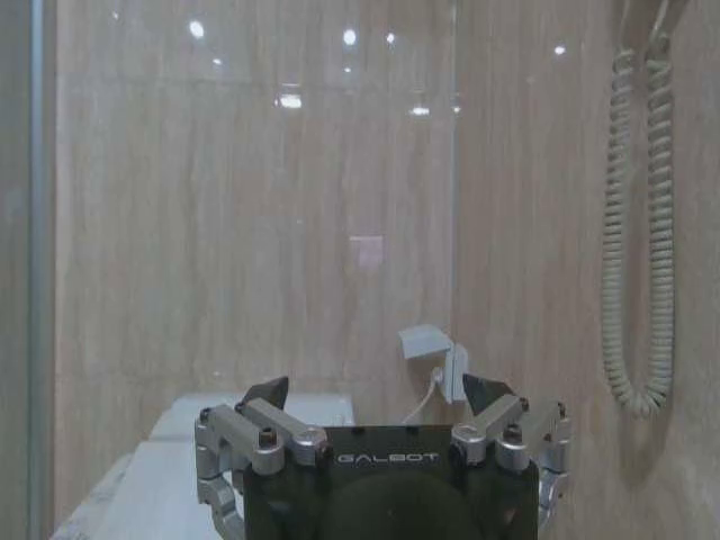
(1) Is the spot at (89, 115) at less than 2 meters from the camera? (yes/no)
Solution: Yes.
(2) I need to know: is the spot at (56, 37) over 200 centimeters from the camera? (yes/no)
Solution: No.
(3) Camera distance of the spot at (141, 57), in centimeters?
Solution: 97.0
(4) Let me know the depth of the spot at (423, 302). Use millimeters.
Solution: 959
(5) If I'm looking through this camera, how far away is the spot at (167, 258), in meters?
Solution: 0.960
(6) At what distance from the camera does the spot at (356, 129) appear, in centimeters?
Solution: 98.8
